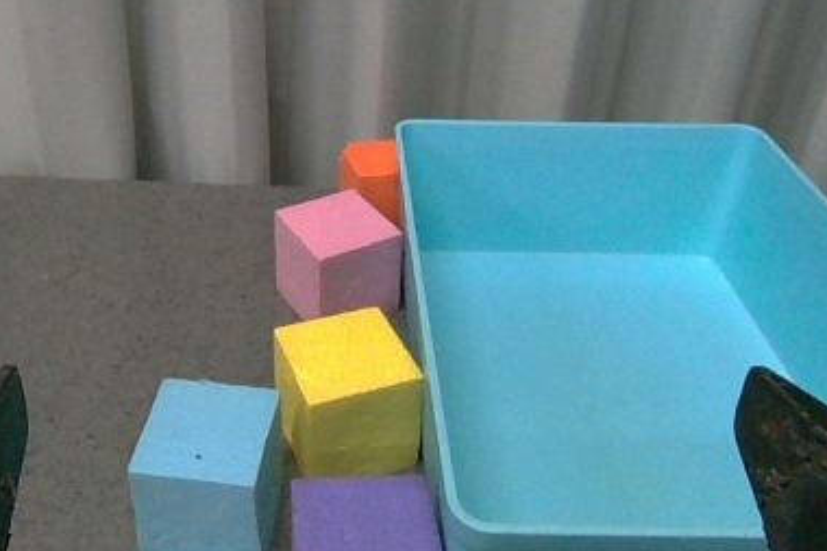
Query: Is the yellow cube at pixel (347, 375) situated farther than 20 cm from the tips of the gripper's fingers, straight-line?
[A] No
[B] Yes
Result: [B] Yes
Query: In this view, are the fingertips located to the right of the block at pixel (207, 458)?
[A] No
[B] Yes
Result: [B] Yes
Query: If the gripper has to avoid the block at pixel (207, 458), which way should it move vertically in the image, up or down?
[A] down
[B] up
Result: [B] up
